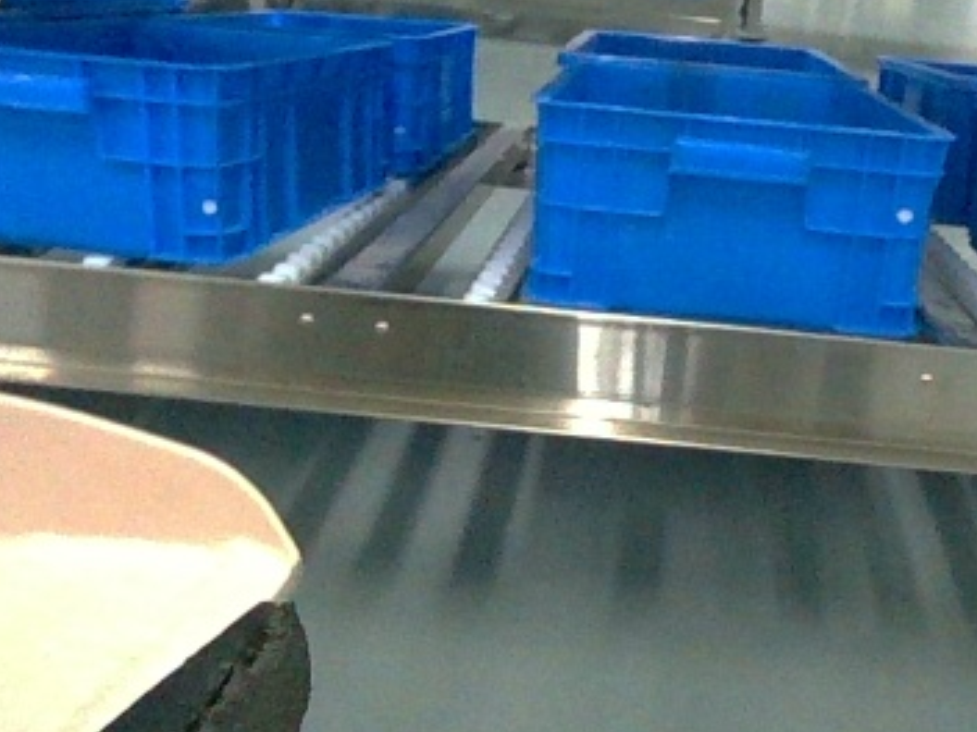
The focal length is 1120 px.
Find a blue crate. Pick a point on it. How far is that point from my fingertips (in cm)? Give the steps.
Where the fingertips would meet: pixel (727, 619), depth ≈ 10.1 cm
Blue crate: pixel (706, 192), depth ≈ 84.6 cm
Forward = object depth - fingertip depth = 84.6 - 10.1 = 74.5 cm
Right of the fingertips ≈ 5.0 cm
Down from the fingertips ≈ -15.6 cm
Straight-line distance = √(forward² + right² + down²) = √(74.5² + 5.0² + (-15.6)²) = 76.3 cm
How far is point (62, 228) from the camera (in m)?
0.914
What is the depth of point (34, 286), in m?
0.847
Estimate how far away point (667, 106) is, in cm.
123.2
